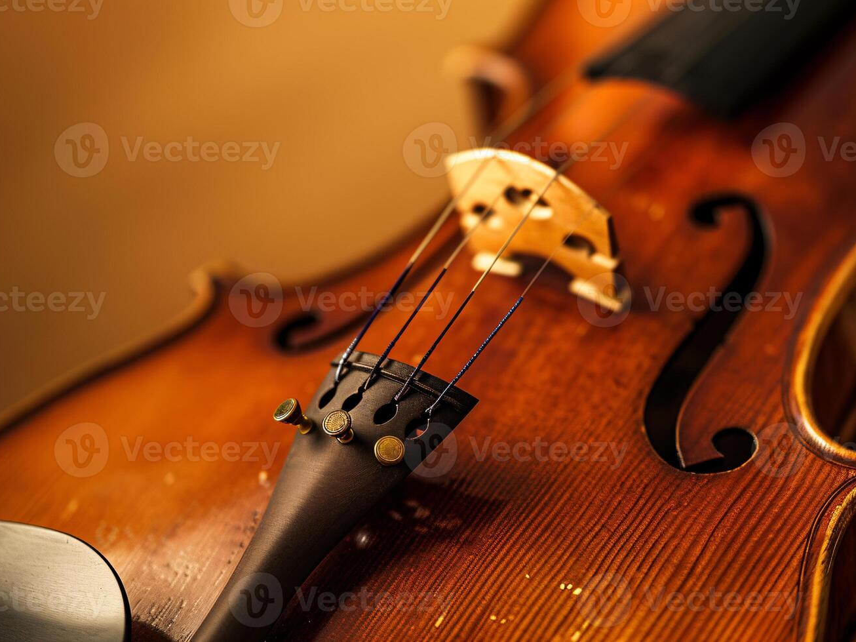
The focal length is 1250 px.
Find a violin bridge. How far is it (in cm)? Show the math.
Pixel: (543, 227)
Opposite edges: (446, 160), (625, 293)
Size in pixels = sqrt((625 - 446)^2 + (293 - 160)^2) = 223 px
Physical size ≈ 4.5 cm
Depth = focal length * physical size / size in pixels = 1250 * 4.5 / 223 = 25.2 cm
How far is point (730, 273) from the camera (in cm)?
25.8
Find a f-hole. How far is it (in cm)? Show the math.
Pixel: (704, 349)
Opposite edges: (681, 469), (739, 193)
Size in pixels = sqrt((739 - 681)^2 + (469 - 193)^2) = 282 px
Physical size ≈ 5.4 cm
Depth = focal length * physical size / size in pixels = 1250 * 5.4 / 282 = 23.9 cm
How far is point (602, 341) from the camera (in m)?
0.246
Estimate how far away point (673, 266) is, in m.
0.261
